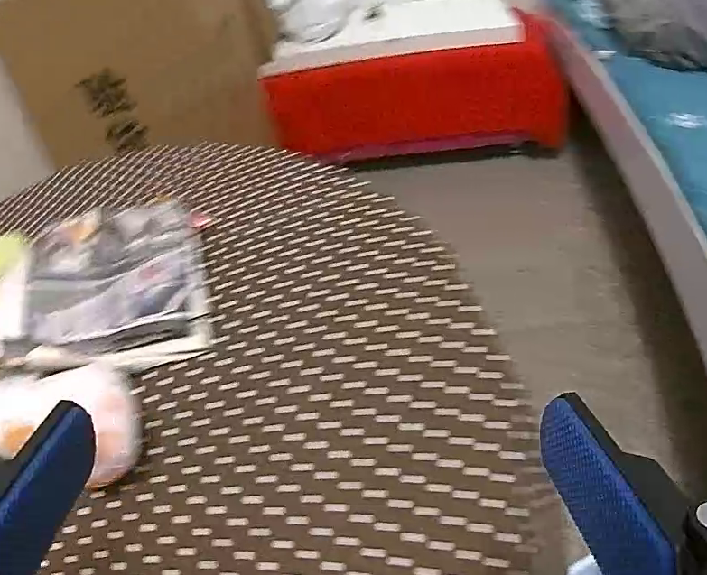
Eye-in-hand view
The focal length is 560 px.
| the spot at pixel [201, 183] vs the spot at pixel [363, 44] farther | spot at pixel [363, 44] |
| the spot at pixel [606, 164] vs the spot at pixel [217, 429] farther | spot at pixel [606, 164] |
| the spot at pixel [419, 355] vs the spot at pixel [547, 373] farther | spot at pixel [547, 373] |
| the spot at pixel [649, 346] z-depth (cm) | 102.2 |
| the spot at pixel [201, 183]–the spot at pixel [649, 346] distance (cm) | 96.9 |
